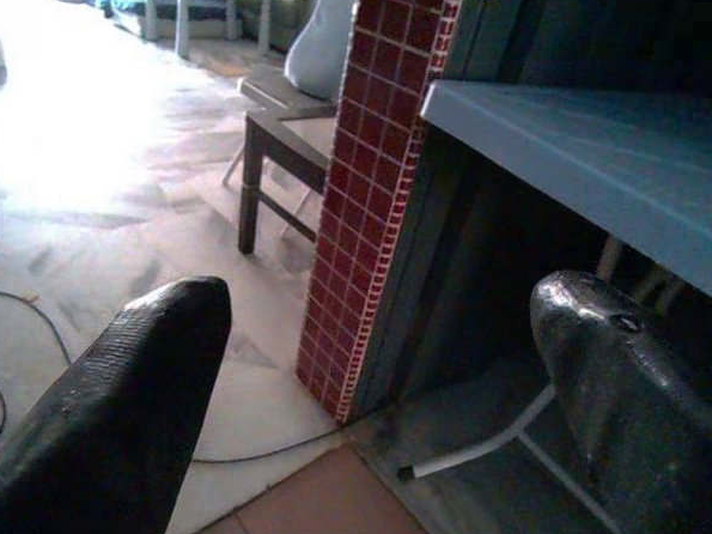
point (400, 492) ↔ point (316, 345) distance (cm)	31
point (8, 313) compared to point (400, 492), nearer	point (400, 492)
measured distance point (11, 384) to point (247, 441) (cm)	45
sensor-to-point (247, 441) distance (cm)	90
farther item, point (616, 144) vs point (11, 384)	point (11, 384)
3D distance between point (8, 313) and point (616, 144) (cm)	116
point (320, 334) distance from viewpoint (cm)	92
